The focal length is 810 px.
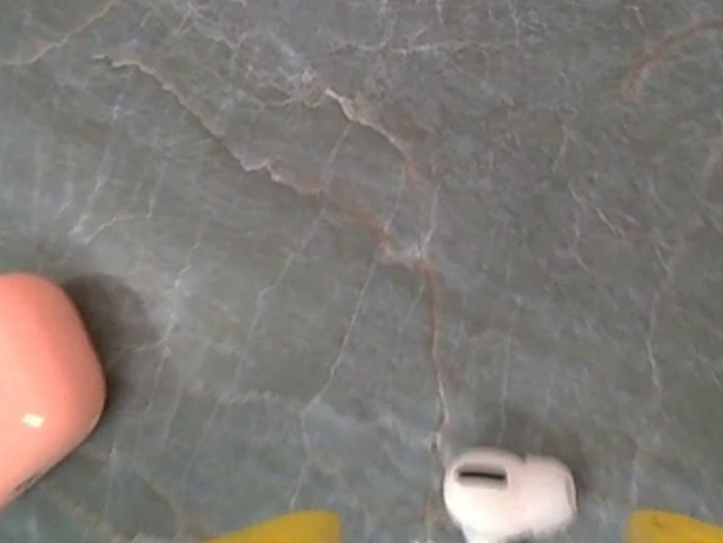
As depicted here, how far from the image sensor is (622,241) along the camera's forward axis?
0.14m

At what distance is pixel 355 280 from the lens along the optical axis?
6.59 inches

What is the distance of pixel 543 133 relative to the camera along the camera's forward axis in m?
0.15

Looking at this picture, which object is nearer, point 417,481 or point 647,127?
point 647,127

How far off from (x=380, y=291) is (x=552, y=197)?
0.132ft

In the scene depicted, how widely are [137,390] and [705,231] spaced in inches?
5.25

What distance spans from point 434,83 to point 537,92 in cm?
2.2

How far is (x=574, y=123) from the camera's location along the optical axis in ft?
0.47

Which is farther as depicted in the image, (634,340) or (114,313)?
(114,313)

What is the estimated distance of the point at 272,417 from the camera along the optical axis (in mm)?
178

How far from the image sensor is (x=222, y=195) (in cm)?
18.6

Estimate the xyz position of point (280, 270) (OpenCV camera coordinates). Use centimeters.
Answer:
(-1.7, 0.0, 17.8)

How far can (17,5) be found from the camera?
22.5 cm

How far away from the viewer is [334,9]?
0.17 m

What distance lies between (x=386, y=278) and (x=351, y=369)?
0.02 meters

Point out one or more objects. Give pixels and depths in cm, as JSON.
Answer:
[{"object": "grey stone-patterned table", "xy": [639, 63], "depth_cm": 13.7}]

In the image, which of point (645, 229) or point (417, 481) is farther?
point (417, 481)

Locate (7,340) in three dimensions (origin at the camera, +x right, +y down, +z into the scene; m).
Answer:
(-0.078, 0.015, 0.194)
